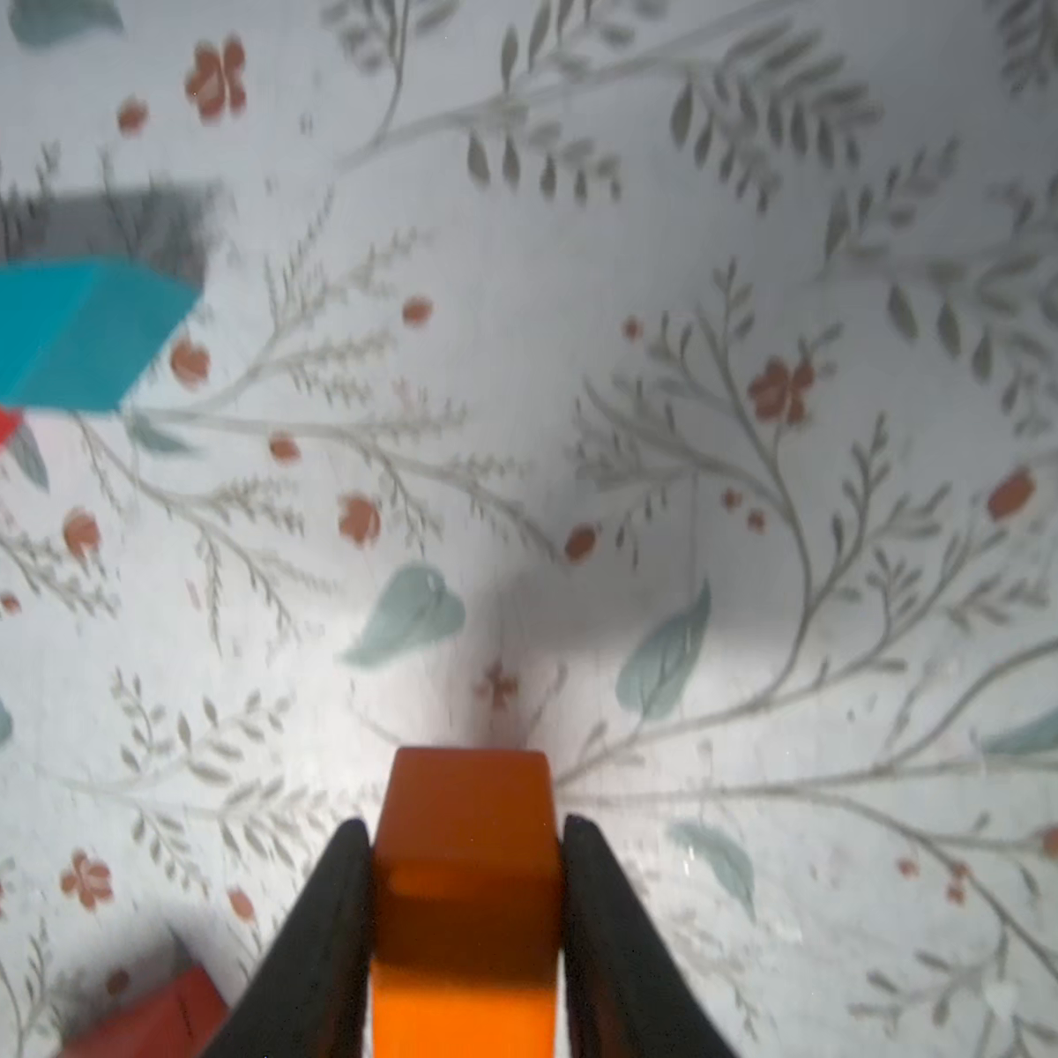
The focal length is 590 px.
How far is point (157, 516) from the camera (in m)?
0.153
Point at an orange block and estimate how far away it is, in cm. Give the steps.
Pixel: (469, 846)
Endpoints: (375, 902), (561, 906)
Span in the image = √((561 − 375)² + (906 − 902)²) = 186 px
Actual span ≈ 2.5 cm
Depth = focal length × actual span / span in the image = 590 × 2.5 / 186 = 7.9 cm
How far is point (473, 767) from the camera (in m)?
0.096
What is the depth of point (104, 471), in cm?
15.4
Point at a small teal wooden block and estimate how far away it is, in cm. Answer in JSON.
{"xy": [57, 332], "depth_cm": 12.2}
